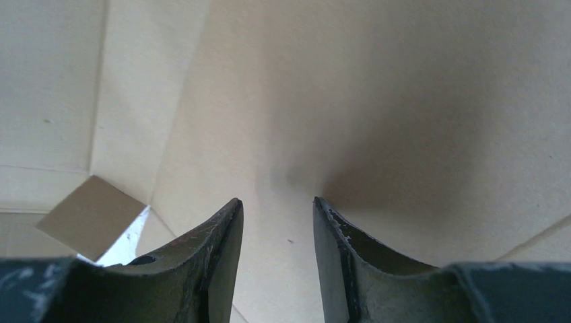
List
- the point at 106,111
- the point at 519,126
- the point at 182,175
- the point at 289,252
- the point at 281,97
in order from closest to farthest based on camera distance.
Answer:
the point at 519,126, the point at 281,97, the point at 289,252, the point at 182,175, the point at 106,111

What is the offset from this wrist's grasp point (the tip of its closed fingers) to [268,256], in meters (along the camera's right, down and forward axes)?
(-0.007, 0.040, 0.041)

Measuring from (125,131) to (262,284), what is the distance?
0.18 metres

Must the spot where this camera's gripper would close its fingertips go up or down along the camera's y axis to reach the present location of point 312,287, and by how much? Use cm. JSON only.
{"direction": "down", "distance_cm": 5.5}

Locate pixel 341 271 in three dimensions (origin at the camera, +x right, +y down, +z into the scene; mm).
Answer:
(15, 29, 77)

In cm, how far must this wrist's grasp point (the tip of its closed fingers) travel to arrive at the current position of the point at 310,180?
2.2

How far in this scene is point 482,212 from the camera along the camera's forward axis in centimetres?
11.3

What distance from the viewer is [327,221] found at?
4.28 inches

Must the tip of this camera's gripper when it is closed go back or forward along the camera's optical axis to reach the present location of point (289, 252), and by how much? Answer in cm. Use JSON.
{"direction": "forward", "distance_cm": 3.0}

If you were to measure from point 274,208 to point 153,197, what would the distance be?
0.450 ft

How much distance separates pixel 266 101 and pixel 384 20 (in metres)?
0.07

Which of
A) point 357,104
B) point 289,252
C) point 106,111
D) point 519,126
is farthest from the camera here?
point 106,111

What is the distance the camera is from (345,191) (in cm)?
14.5

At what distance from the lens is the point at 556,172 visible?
9.7 cm

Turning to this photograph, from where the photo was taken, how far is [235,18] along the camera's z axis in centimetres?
15.5

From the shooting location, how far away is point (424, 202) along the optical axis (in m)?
0.12

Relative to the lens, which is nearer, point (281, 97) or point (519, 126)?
point (519, 126)

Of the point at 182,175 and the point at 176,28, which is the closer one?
the point at 176,28

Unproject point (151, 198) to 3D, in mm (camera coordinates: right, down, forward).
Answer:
(-119, 31, 258)

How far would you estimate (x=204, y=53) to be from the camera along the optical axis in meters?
0.17

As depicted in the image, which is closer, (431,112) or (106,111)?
(431,112)

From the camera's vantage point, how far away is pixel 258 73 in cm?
15.6

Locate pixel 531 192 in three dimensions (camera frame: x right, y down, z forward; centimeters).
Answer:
(8.7, 1.0, 10.2)

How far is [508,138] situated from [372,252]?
67mm

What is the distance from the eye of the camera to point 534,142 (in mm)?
98

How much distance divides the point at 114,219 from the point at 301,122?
0.21m

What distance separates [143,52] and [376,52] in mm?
170
